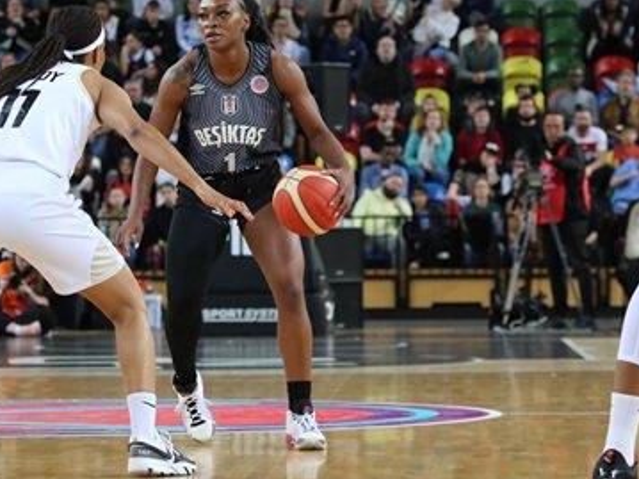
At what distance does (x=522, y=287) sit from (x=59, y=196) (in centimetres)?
1270

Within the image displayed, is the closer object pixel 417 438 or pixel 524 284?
pixel 417 438

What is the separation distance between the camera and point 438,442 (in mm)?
7875

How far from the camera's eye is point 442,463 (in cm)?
710

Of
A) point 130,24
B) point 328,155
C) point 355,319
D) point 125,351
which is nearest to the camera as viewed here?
point 125,351

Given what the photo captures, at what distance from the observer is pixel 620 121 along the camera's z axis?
2138 centimetres

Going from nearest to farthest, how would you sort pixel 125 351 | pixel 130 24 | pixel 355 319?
pixel 125 351, pixel 355 319, pixel 130 24

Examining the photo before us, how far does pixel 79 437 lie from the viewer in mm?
8148

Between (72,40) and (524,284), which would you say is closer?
(72,40)

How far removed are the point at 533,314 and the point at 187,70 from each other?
1051cm

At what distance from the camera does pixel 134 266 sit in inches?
772

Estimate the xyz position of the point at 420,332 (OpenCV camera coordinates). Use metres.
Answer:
(0.93, 0.85, 17.77)

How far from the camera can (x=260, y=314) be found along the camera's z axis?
1594 centimetres

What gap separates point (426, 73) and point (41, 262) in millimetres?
16238

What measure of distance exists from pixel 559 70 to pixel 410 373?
37.9 feet

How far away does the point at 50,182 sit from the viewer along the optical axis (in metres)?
6.83

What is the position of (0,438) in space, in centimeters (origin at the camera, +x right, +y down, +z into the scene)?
(-134, 84, 808)

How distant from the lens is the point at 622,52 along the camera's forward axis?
921 inches

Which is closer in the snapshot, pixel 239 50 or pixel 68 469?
pixel 68 469

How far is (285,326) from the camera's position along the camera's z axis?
8136mm

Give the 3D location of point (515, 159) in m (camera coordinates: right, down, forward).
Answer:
(2.02, -0.83, 19.95)

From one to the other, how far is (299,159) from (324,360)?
505cm

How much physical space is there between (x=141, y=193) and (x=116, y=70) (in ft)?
43.6
